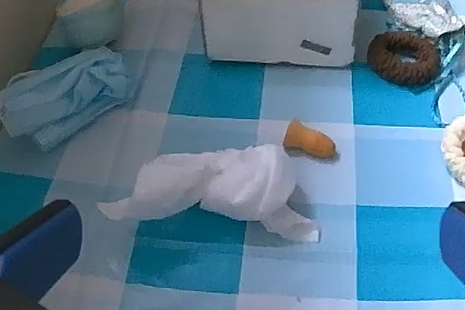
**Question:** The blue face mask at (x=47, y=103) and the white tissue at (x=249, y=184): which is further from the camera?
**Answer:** That would be the blue face mask.

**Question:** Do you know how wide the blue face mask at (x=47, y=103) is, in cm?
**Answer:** My estimate is 4.1cm.

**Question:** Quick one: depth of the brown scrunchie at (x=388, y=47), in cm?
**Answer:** That's 36.0cm.

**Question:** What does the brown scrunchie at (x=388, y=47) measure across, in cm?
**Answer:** Looks like 4.8cm.

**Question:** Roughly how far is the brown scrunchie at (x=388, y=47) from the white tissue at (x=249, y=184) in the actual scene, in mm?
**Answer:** It's about 153mm.

